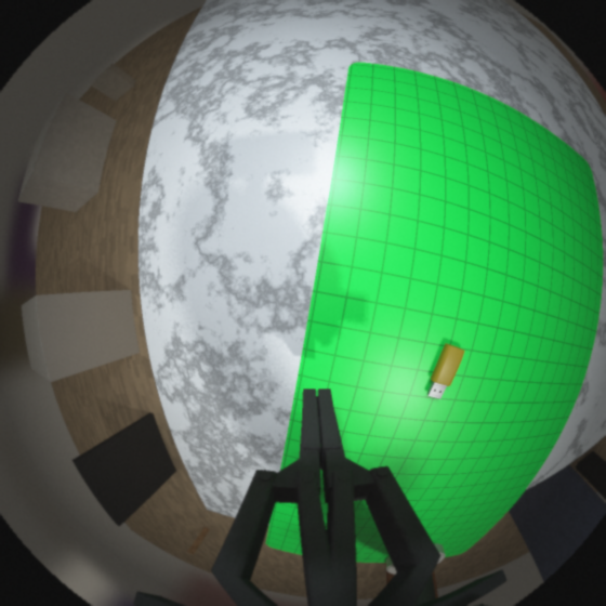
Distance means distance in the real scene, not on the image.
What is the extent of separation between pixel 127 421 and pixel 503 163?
2395 mm

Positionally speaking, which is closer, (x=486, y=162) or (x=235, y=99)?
(x=486, y=162)

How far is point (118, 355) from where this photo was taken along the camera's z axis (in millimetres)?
1059

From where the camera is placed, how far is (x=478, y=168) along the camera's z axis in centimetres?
12.7

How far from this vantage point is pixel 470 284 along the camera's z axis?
139 mm

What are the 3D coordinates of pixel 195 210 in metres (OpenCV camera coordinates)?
(-0.095, -0.082, 0.177)

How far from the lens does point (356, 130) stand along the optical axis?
145 millimetres

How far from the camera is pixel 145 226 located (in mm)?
190

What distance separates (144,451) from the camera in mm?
1077

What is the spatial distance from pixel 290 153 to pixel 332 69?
118 millimetres

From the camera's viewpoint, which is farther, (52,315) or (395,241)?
(52,315)

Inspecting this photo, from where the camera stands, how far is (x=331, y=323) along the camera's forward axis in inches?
6.34

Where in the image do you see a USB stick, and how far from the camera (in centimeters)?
(445, 370), 13.9 centimeters

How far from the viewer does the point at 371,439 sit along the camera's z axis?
0.16m

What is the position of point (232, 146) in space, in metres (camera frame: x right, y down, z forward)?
(-0.064, -0.140, 0.166)

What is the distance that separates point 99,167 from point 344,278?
2.47m

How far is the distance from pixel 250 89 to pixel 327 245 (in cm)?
19.2

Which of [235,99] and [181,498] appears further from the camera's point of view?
[181,498]
